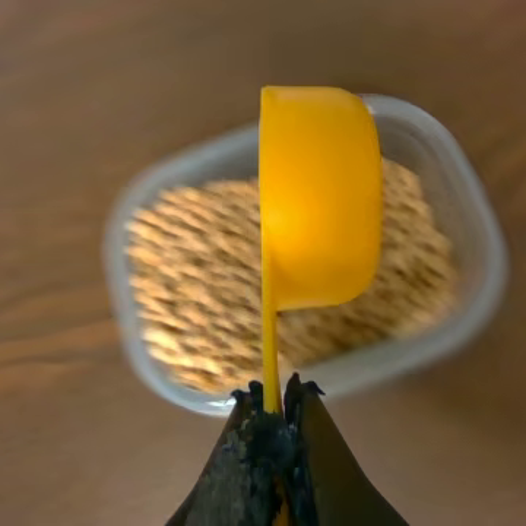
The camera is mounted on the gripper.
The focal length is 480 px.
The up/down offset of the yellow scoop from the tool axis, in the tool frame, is 51mm up.
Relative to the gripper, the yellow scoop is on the right.
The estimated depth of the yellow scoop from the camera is 104mm.
